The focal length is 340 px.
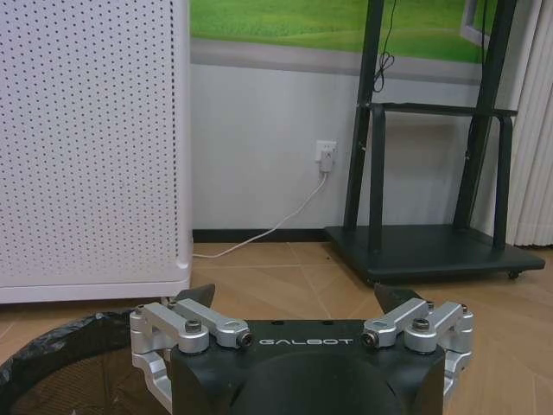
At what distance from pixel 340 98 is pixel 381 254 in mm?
629

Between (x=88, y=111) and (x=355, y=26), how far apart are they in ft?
3.315

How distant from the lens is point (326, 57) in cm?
128.8

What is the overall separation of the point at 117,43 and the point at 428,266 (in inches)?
41.61

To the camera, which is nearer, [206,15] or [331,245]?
[206,15]

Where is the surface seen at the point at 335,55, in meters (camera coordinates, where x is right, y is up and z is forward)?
(0.220, 0.598, 1.291)

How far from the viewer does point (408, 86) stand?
1.376 m

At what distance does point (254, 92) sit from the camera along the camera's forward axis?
50.43 inches

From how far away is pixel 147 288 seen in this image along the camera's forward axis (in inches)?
34.15

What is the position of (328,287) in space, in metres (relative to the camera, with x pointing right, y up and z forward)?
(0.165, -0.244, 1.104)

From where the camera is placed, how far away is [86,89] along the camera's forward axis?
0.722 metres

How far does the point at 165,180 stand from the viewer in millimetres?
803

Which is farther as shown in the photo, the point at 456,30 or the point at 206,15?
the point at 456,30

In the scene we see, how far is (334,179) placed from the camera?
143.2 centimetres

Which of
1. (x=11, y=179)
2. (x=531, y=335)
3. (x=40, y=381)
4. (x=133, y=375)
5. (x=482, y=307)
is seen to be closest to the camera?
(x=40, y=381)

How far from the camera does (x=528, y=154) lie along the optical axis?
1384 millimetres

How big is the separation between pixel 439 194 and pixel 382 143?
58.0cm

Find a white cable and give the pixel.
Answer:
[277,226]
